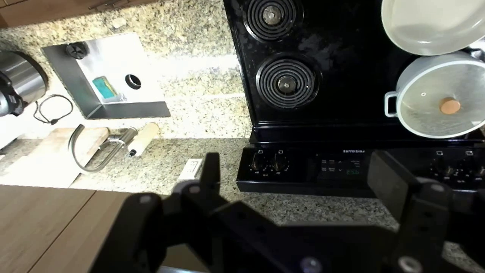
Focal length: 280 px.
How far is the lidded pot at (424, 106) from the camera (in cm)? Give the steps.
Physical size ≈ 23.9 cm
Opposite edges: (434, 56), (434, 138)
Size in pixels = 138 − 56 = 82 px
Depth = focal length × physical size ÷ size in pixels = 280 × 23.9 ÷ 82 = 81.6 cm
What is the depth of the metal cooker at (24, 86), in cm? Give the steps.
Physical size ≈ 25.4 cm
Opposite edges: (24, 53), (24, 109)
Size in pixels = 109 − 53 = 56 px
Depth = focal length × physical size ÷ size in pixels = 280 × 25.4 ÷ 56 = 127.0 cm
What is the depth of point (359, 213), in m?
0.849
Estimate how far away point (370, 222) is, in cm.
82.2
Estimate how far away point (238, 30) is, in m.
0.898
